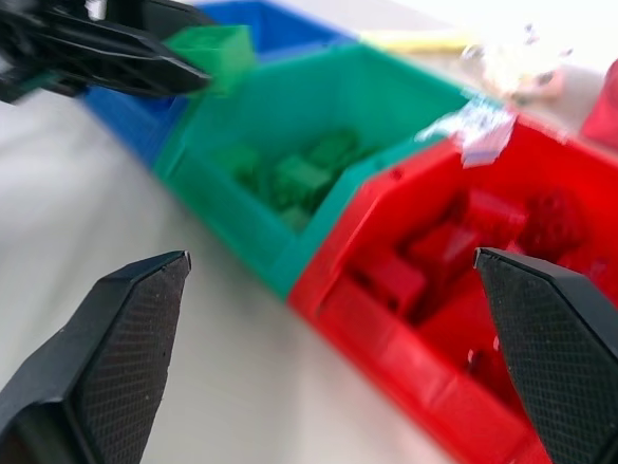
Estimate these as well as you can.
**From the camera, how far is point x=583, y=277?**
Looks like 0.076 meters.

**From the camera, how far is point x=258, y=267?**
Looks like 0.203 meters.

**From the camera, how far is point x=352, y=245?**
Looks like 0.185 meters.

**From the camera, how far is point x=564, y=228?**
Looks like 0.232 meters.

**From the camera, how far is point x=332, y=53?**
Looks like 0.283 meters.

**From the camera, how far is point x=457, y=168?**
Looks like 0.227 meters.

